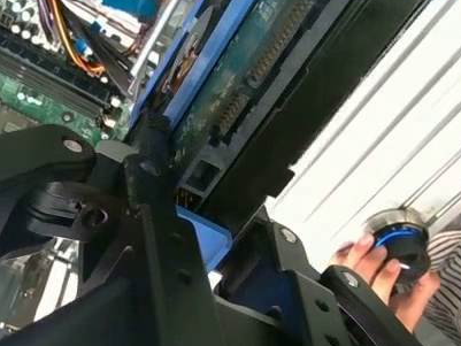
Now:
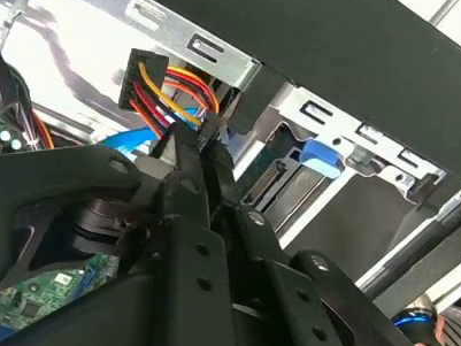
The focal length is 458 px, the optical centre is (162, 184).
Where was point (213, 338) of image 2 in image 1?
on the gripper
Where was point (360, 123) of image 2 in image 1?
out of view
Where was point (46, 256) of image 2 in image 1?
on the gripper
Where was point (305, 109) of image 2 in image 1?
out of view
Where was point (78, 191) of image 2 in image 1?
on the gripper
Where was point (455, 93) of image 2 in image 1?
out of view
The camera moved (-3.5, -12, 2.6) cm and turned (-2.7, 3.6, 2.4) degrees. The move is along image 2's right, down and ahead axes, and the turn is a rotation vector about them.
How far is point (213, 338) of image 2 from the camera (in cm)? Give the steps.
Same point in image 1: it moves with the camera, so can't triangulate
Depth ≈ 7.0 cm
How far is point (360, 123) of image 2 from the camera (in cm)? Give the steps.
Same point in image 1: out of view, so can't triangulate
Depth ≈ 16.3 cm
